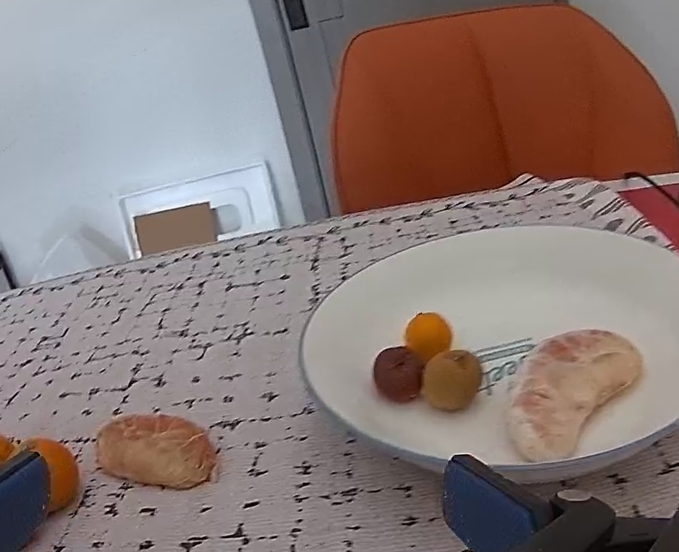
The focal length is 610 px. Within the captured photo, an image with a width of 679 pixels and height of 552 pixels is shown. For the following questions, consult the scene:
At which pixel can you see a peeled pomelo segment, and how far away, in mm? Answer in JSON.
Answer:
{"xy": [572, 391], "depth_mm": 247}

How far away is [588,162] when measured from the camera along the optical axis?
30.87 inches

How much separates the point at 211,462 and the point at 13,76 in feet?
5.864

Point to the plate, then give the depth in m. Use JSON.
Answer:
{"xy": [636, 270], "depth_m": 0.307}

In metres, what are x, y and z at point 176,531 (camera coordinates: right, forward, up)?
(-0.067, 0.238, -0.109)

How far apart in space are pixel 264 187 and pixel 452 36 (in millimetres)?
1042

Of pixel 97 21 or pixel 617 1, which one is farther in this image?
pixel 97 21

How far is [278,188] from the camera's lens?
1792 mm

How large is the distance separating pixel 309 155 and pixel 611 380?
1.559m

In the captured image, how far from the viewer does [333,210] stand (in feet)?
5.920

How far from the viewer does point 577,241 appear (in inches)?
13.45

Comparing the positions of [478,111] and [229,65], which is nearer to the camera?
[478,111]

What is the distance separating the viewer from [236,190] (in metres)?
1.769

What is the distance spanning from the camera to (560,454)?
221mm

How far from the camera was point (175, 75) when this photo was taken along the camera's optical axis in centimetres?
165.5

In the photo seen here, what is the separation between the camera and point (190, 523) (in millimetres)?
241

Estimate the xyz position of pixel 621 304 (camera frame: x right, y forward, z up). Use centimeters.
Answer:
(15.3, 30.6, -1.3)

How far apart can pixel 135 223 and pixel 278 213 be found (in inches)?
16.98

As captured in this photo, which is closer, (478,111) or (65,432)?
(65,432)
